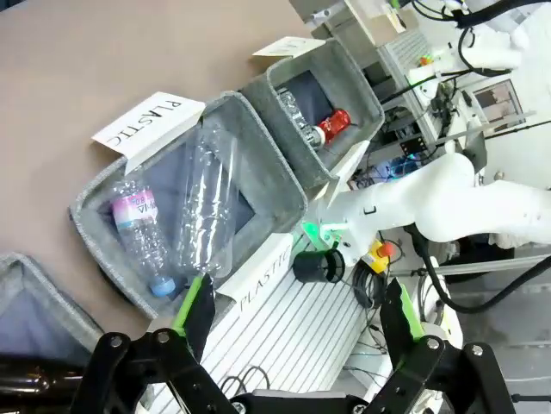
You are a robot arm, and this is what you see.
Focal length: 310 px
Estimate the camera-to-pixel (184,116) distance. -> 0.415 metres
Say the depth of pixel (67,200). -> 0.369 metres
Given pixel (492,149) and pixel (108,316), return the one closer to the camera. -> pixel (108,316)
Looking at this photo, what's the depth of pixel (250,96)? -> 0.490 metres
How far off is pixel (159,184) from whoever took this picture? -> 0.436 metres
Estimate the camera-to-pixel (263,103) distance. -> 0.482 metres
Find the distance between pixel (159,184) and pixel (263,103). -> 0.205 metres
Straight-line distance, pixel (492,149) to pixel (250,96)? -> 2.346 metres
